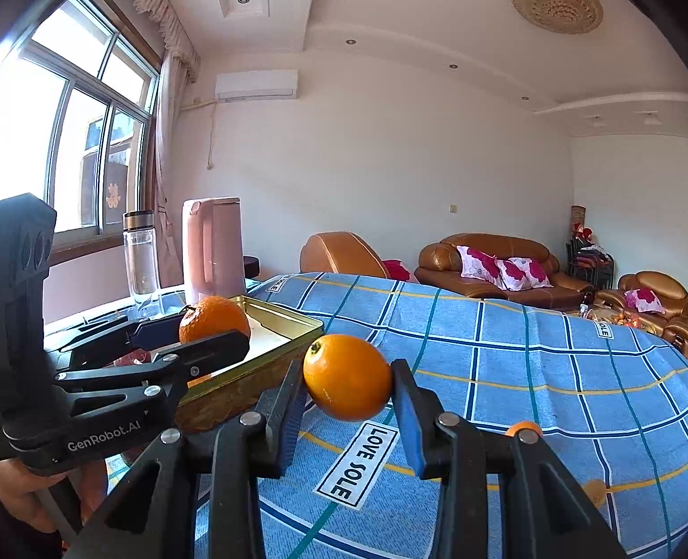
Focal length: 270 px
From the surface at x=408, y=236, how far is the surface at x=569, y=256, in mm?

Approx. 2490 millimetres

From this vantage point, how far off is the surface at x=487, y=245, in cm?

Approx. 264.1 centimetres

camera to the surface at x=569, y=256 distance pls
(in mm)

Approx. 2851 millimetres

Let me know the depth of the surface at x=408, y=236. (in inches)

Approx. 108.2 inches

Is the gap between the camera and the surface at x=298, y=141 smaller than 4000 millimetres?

Yes

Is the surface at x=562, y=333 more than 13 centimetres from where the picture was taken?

Yes

